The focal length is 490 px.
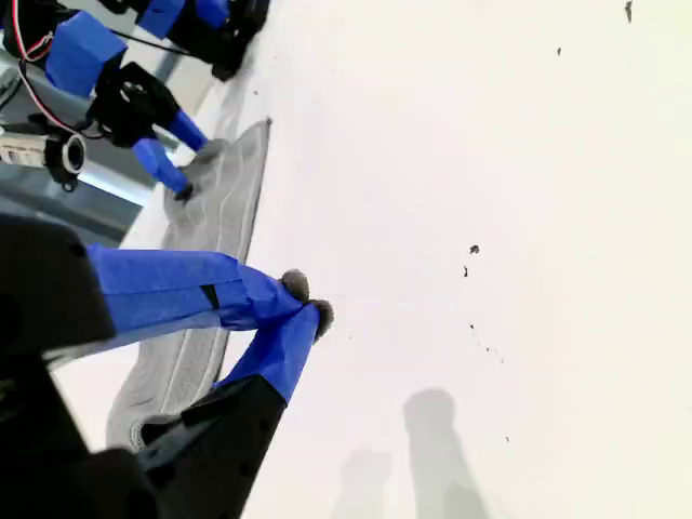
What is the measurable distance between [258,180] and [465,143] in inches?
8.71

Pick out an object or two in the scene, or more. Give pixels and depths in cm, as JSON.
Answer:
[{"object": "towel", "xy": [221, 205], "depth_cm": 43.8}]

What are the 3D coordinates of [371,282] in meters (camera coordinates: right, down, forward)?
(0.010, 0.011, 0.219)

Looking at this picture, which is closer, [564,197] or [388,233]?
[564,197]

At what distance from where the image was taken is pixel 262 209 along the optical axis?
1.187 feet

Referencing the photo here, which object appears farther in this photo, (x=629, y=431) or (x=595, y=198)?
(x=595, y=198)

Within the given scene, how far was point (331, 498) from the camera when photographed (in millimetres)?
183

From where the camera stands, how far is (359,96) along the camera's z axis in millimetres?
313

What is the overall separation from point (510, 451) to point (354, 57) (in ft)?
0.956

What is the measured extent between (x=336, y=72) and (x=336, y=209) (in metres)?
0.143

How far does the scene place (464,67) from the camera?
234 mm

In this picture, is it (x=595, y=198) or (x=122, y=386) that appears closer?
(x=595, y=198)

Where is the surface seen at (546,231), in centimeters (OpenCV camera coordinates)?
(6.3, -0.9, 15.8)

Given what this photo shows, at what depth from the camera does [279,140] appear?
1.310 feet

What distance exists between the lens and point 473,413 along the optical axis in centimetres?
15.2

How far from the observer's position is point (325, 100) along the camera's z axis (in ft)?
1.173

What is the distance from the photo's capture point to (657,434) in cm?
11.2

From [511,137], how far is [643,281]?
8.1 cm
